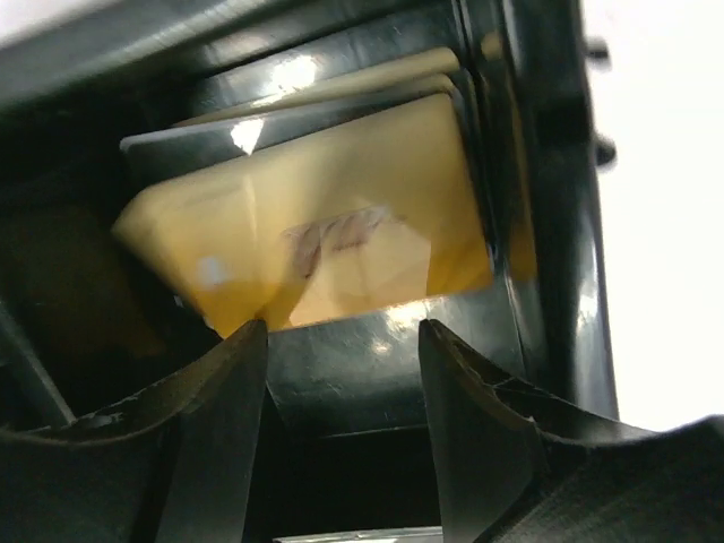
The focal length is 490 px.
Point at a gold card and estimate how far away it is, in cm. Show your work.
Location: (320, 231)
Opposite edges: (147, 260), (472, 187)
Span in pixels = √((472 − 147)² + (260 − 187)²) = 333 px
Actual span ≈ 9.0 cm
Depth = focal length × actual span ÷ span in pixels = 490 × 9.0 ÷ 333 = 13.2 cm
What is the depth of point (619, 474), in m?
0.046
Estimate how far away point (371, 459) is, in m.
0.194
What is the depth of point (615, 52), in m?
0.128
